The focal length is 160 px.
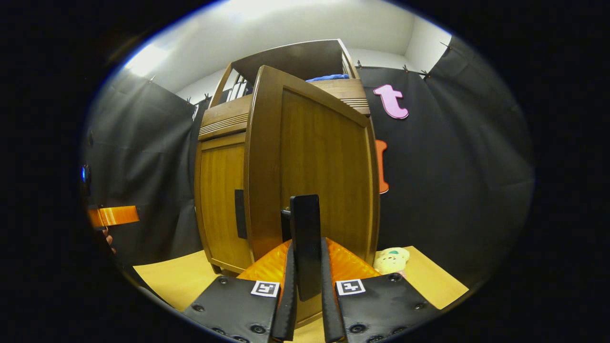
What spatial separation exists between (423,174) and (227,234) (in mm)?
936

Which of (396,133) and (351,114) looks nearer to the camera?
(351,114)

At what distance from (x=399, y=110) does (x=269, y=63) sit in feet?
2.640

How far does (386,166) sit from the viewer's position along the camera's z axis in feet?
2.318

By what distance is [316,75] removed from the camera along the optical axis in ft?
2.363

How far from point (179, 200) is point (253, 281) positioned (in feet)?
3.979

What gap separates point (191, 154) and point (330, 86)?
1178mm

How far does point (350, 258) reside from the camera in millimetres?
99

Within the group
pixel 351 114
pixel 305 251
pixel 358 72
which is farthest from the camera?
pixel 358 72

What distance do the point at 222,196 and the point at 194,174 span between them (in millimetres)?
161

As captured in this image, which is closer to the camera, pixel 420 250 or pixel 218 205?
pixel 218 205

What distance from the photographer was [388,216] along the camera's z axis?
0.689 meters

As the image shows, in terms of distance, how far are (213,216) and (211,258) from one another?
21.8 cm

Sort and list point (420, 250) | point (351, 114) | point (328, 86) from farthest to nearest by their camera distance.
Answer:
point (420, 250)
point (328, 86)
point (351, 114)

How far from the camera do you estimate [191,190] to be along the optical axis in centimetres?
94.9

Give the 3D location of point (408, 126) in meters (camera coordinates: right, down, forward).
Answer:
(0.578, -0.309, 0.678)

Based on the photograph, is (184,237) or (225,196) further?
(184,237)

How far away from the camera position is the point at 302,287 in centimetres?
9.9

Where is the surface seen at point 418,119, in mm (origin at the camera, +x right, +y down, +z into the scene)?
(660, -370, 661)

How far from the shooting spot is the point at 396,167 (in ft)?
2.274

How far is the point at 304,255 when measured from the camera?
11.1 centimetres

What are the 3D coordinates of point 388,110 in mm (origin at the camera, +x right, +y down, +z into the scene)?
(471, -420, 704)

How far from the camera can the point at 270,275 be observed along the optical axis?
0.257 ft
